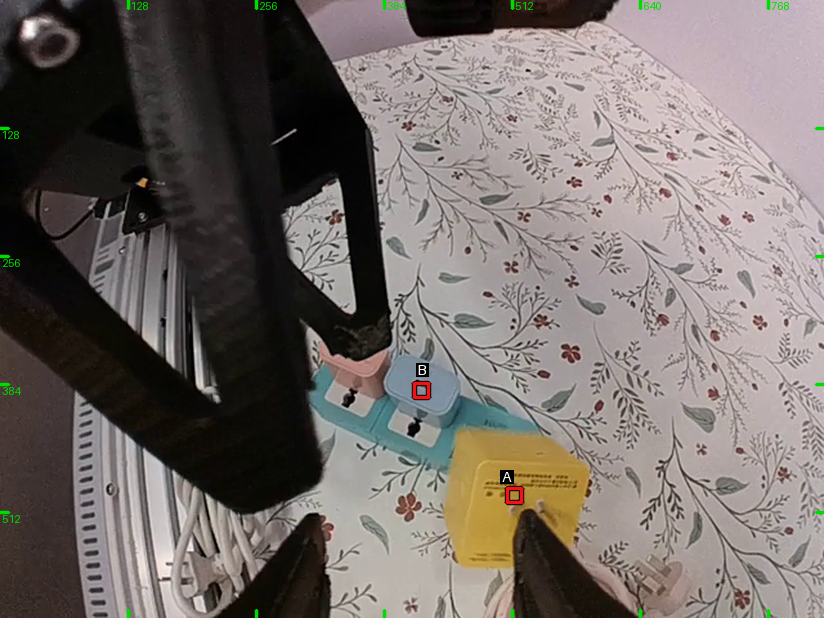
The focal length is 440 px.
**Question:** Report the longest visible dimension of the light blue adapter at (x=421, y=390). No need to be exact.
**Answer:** Approx. 0.04 m.

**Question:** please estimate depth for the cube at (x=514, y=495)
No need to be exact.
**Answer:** Approx. 0.19 m.

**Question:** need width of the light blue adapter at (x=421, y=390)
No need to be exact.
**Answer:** Approx. 0.03 m.

